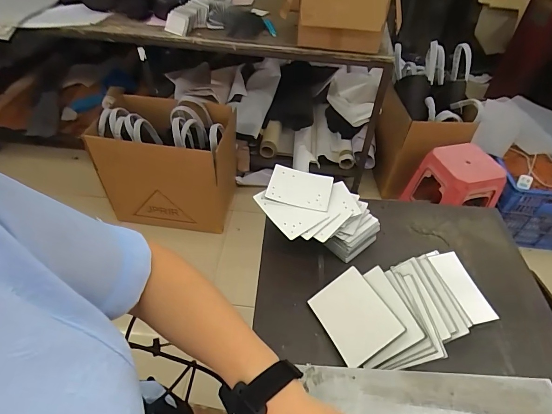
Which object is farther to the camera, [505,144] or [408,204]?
[505,144]

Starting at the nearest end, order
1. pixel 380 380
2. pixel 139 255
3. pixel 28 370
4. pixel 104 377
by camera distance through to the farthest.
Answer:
pixel 28 370
pixel 104 377
pixel 139 255
pixel 380 380

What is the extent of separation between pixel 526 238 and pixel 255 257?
1455mm

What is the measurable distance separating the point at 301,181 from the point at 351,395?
1.035 ft

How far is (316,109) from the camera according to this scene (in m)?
2.18

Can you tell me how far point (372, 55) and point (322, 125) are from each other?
60.5 cm

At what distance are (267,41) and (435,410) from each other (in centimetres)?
144.3

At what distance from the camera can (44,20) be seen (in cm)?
148.7

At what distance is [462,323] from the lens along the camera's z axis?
0.42 m

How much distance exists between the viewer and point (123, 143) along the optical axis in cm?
145.1

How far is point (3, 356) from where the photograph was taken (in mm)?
191

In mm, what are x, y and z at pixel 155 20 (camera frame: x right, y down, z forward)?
(-527, -813, 1491)

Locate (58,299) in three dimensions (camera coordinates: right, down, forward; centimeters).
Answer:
(-16.1, 6.9, 25.3)

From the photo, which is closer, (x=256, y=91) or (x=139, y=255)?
(x=139, y=255)

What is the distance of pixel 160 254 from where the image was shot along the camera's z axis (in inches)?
14.45

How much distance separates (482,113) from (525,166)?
13.62 inches

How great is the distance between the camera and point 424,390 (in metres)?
0.39

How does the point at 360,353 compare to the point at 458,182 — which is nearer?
the point at 360,353

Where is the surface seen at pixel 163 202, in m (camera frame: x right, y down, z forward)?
(-0.549, -0.021, 1.662)

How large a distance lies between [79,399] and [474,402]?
392 mm

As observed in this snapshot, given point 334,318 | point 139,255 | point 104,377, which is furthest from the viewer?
point 334,318

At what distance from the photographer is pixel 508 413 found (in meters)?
0.37

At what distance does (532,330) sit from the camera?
18.12 inches
